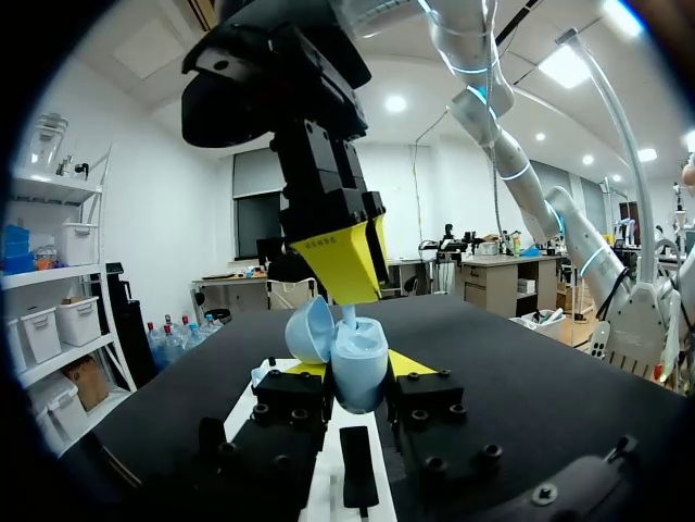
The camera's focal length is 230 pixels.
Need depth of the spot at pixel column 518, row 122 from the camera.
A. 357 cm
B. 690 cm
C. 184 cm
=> C
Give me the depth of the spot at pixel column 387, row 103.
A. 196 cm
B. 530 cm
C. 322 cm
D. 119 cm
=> A
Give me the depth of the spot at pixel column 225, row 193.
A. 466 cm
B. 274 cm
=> B
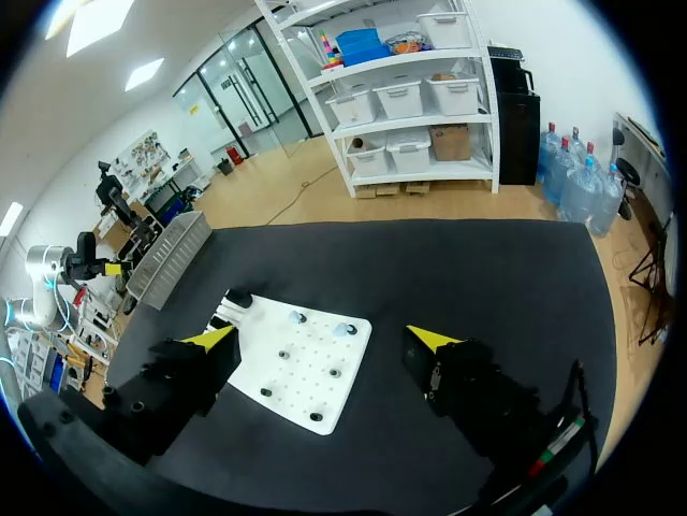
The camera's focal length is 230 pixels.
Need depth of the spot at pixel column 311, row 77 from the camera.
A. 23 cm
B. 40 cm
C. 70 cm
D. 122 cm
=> D
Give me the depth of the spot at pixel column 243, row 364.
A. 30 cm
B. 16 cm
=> A
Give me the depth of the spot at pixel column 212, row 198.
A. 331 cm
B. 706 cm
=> A
